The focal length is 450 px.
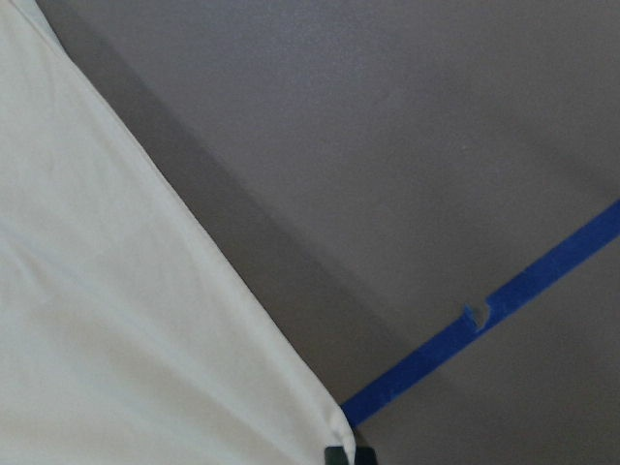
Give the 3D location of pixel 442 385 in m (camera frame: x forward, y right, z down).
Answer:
(0.174, 0.051, 0.060)

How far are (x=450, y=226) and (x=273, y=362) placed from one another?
0.292 ft

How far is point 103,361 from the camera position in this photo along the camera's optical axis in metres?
0.199

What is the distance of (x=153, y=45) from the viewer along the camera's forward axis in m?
0.219

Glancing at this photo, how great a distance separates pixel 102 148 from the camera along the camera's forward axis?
8.50 inches

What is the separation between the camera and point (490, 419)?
0.169 meters

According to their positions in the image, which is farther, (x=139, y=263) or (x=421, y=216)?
(x=139, y=263)

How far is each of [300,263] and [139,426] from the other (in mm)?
97

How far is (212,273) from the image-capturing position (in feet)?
0.641

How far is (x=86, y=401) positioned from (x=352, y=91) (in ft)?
0.592

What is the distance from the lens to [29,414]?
208mm

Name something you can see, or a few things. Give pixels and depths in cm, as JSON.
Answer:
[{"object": "cloth", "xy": [125, 319], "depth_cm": 20.0}]

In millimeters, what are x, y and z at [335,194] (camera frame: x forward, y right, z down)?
(192, 10, -16)

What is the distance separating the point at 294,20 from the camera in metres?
0.204

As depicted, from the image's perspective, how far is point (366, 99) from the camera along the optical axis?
193mm

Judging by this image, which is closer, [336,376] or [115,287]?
[336,376]

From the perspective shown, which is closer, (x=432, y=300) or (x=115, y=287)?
(x=432, y=300)

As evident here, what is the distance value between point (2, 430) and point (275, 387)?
0.140 meters
